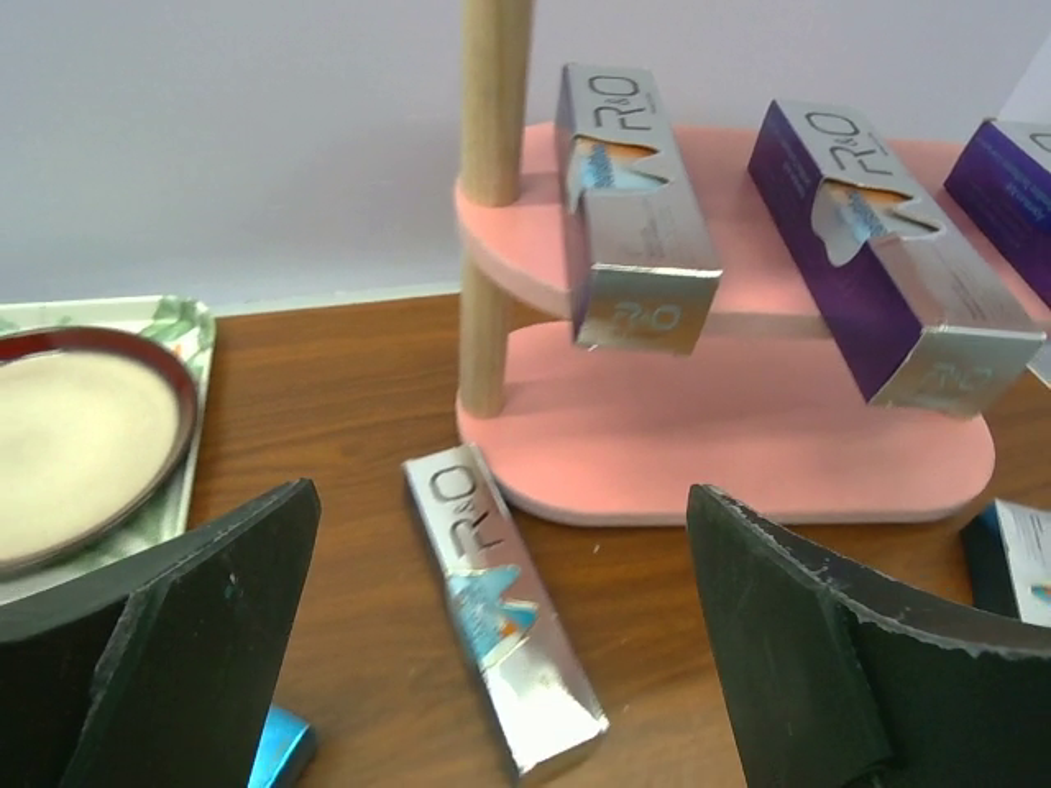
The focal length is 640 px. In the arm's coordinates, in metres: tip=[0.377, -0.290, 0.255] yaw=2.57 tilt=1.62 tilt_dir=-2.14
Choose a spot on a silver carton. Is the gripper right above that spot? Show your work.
Silver carton: pixel (500, 631)
Going straight down, the gripper lands at: (480, 783)
Offset right in the image ≈ 0.007 m
Offset up in the image ≈ 0.060 m
Image right, in the arm's axes = (cos(yaw), sin(yaw)) = (cos(2.57), sin(2.57)) = (-0.841, 0.541)
Image up, in the arm's axes = (-sin(yaw), cos(yaw)) = (-0.541, -0.841)
Move = offset right × image right + offset up × image up = 0.007 × (-0.841, 0.541) + 0.060 × (-0.541, -0.841) = (-0.038, -0.047) m
Goal = tip + move = (0.377, -0.290) + (-0.038, -0.047) = (0.339, -0.337) m
Length of the move = √((-0.038)² + (-0.047)²) = 0.060 m
Lined up (within 0.02 m)? 0.060 ≥ 0.02, so no
